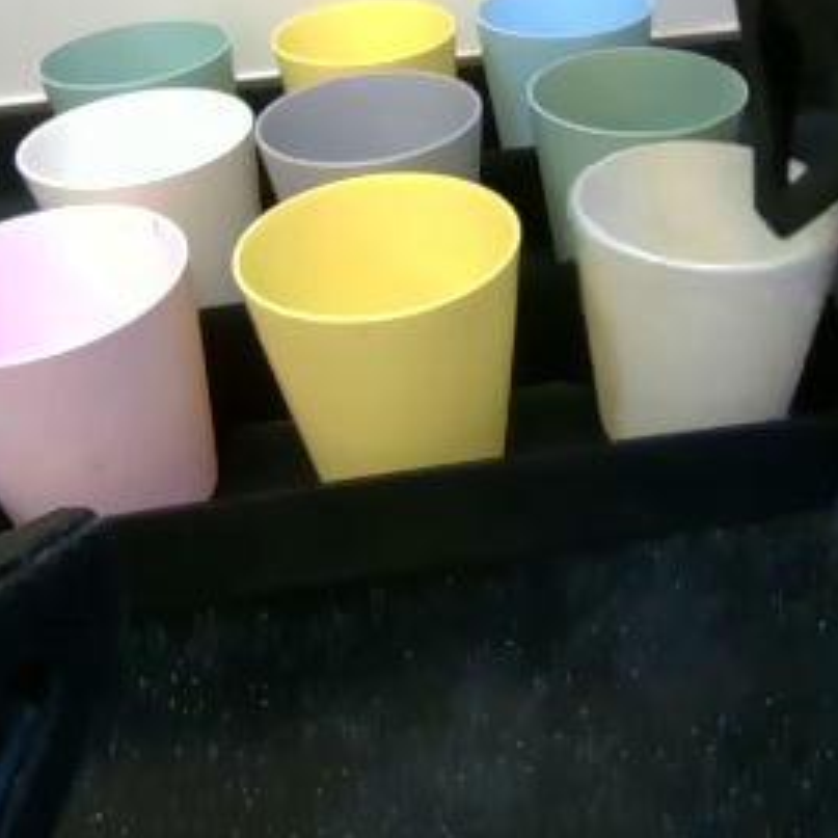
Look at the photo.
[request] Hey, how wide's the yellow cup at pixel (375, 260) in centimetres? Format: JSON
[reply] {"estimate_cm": 6.2}
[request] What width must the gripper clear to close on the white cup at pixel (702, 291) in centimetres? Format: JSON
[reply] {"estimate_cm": 6.5}
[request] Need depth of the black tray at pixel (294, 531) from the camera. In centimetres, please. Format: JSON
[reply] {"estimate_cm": 26.3}
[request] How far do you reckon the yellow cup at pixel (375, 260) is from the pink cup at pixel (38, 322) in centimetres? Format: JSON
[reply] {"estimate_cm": 9.6}
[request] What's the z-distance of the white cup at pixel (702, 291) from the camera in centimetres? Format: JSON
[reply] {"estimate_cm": 25.0}
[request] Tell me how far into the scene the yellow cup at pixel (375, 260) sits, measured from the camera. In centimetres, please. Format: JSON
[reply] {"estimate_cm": 29.0}
